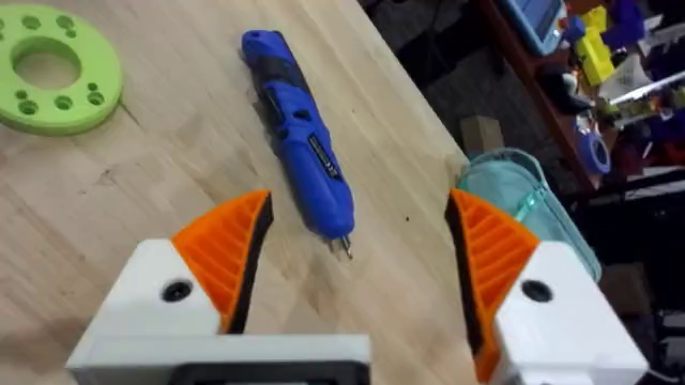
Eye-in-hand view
(1) Say the depth of the screwdriver.
A: 98 millimetres
B: 202 millimetres
C: 857 millimetres
D: 416 millimetres
Solution: B
(2) Before I do anything, I need to know how wide the screwdriver is.
A: 30 millimetres
B: 6 millimetres
C: 18 millimetres
D: 10 millimetres
Solution: A
(3) How long is the screwdriver physically?
A: 116 millimetres
B: 68 millimetres
Solution: A
